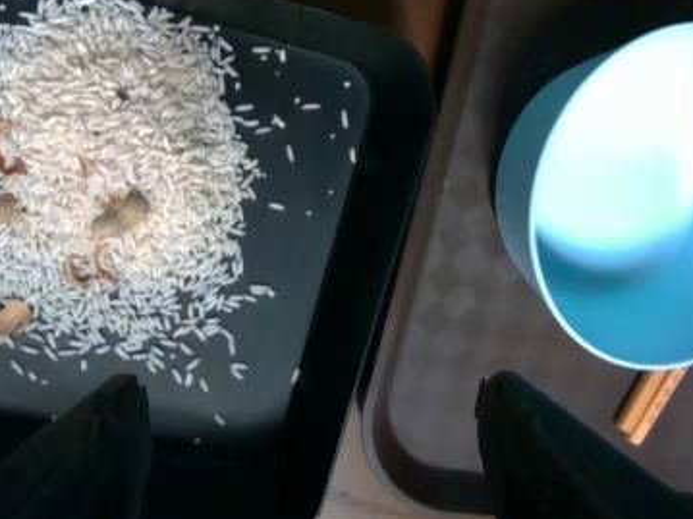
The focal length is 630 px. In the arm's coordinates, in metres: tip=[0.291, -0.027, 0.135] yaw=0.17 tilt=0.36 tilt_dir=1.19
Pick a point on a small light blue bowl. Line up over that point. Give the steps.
Small light blue bowl: pixel (659, 240)
Spot straight below the gripper: (234, 218)
Gap right in the image ≈ 0.168 m
Gap up in the image ≈ -0.011 m
Image right, in the arm's axes = (cos(yaw), sin(yaw)) = (cos(0.17), sin(0.17)) = (0.986, 0.169)
Image up, in the arm's axes = (-sin(yaw), cos(yaw)) = (-0.169, 0.986)
Move = gap right · image right + gap up · image up = 0.168 · (0.986, 0.169) + (-0.011) · (-0.169, 0.986) = (0.168, 0.018) m
Target = tip + move = (0.291, -0.027) + (0.168, 0.018) = (0.459, -0.009) m
Length of the move = √(0.168² + 0.018²) = 0.169 m
Lined up to begin with (within 0.02 m)? 0.169 ≥ 0.02, so no
